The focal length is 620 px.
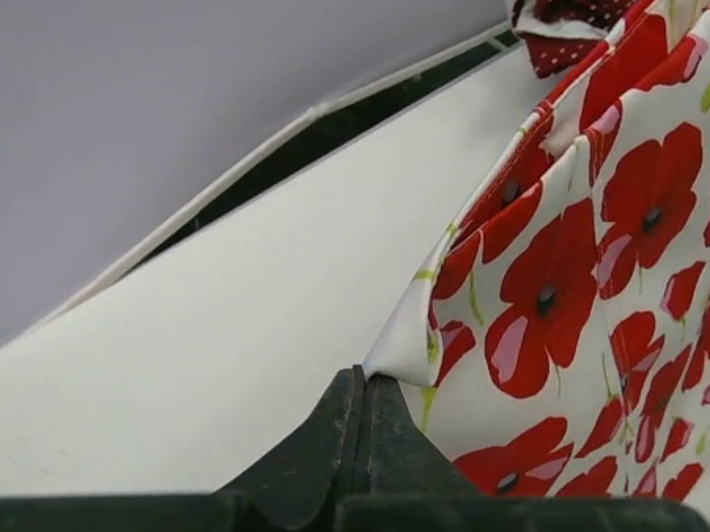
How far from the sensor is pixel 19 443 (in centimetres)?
52.9

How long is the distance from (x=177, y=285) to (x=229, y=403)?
0.144 m

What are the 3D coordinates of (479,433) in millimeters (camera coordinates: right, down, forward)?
(38, 51, 183)

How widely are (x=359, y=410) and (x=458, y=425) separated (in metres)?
0.073

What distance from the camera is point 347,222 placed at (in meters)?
0.622

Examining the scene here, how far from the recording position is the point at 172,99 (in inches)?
23.39

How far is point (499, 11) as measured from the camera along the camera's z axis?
0.788 m

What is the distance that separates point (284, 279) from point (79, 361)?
200 millimetres

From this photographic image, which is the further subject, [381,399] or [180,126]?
[180,126]

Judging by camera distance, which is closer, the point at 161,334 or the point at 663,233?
the point at 663,233

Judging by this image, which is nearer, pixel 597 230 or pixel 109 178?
pixel 597 230

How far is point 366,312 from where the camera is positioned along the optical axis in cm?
55.6

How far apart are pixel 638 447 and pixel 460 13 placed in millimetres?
617

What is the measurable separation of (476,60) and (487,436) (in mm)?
666

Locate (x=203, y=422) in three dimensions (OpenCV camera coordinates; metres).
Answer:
(-0.126, 0.132, 0.515)

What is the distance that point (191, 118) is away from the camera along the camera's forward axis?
621 mm

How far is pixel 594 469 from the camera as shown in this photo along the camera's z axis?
238mm

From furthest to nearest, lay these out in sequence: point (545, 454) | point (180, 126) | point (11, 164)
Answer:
point (180, 126)
point (11, 164)
point (545, 454)

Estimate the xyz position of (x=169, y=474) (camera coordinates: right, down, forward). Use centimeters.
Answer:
(-15.0, 16.8, 49.2)

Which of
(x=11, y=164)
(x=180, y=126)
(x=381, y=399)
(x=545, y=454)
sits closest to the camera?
(x=381, y=399)

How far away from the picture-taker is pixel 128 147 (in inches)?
23.35

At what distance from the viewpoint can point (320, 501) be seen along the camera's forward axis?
0.073m

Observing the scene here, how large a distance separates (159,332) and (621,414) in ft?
1.454
